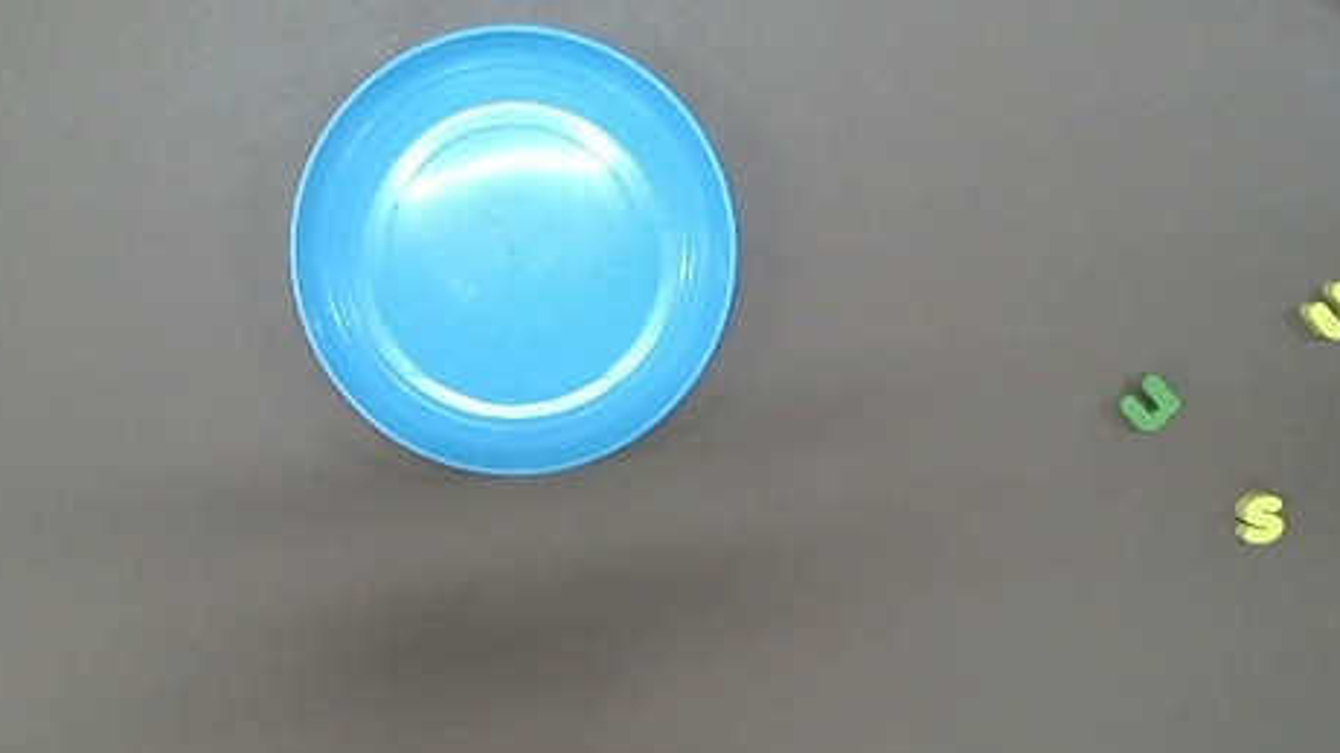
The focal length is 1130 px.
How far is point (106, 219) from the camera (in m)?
0.511
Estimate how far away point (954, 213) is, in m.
0.526
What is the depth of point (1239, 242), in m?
0.534
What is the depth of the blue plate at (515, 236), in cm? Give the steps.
Real size ≈ 19.6 cm
Opposite edges: (513, 27), (513, 472)
Apparent size = 472 - 27 = 445 px
Distance from the camera = focal length · real size / apparent size = 1130 · 19.6 / 445 = 49.8 cm
